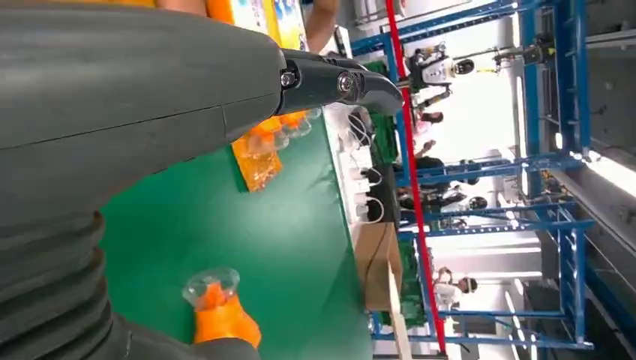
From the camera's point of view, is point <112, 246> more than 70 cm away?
No.
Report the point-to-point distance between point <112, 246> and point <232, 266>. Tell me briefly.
Looks like 17.7 cm.
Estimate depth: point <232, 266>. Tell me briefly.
About 43.3 cm from the camera.
